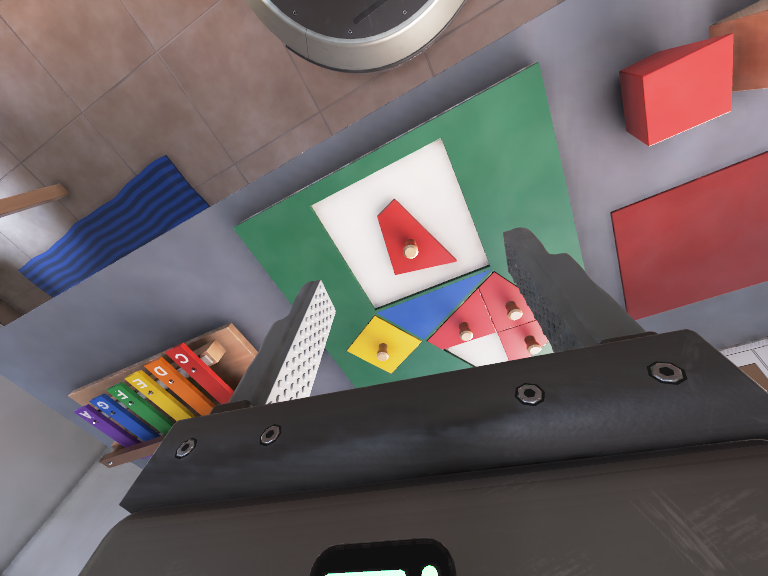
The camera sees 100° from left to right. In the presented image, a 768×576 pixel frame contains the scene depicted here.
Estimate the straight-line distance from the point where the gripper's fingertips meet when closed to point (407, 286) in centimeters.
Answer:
21.7

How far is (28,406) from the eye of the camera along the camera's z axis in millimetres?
1364

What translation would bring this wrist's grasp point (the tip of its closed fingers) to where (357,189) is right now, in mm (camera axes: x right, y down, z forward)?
(-39, -90, 163)

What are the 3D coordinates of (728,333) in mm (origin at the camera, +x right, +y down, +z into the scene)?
(416, 55, 390)

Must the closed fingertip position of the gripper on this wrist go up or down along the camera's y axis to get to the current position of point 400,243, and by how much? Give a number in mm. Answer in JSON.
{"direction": "up", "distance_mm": 40}

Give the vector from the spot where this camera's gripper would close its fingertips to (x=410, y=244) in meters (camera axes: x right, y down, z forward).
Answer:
(0.013, -0.036, 0.164)

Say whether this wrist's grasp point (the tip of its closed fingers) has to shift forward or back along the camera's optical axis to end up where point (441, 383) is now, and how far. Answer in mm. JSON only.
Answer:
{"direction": "back", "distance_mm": 89}

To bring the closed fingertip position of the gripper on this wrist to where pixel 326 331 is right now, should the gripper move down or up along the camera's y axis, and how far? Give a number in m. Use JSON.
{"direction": "down", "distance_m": 0.026}

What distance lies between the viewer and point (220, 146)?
1018mm

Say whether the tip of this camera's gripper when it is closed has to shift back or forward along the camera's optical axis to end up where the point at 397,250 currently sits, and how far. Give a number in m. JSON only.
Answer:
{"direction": "forward", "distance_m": 0.188}

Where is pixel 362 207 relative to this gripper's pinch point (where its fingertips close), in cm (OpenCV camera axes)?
(-3.5, -7.5, 17.2)

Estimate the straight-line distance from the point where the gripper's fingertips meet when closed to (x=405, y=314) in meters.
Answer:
0.234

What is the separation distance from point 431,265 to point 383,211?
0.078 m

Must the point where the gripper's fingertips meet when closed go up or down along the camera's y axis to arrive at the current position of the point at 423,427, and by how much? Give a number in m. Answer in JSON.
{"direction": "down", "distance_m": 0.031}

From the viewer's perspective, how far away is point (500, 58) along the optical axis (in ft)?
0.866

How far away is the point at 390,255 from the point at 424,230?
0.147 feet

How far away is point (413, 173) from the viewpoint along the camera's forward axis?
0.304 meters

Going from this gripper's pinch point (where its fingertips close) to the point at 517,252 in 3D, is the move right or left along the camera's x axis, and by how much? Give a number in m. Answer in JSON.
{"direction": "right", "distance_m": 0.037}

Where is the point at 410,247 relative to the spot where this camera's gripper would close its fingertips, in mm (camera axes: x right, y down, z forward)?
(13, -33, 163)

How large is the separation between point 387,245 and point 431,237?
1.81 inches
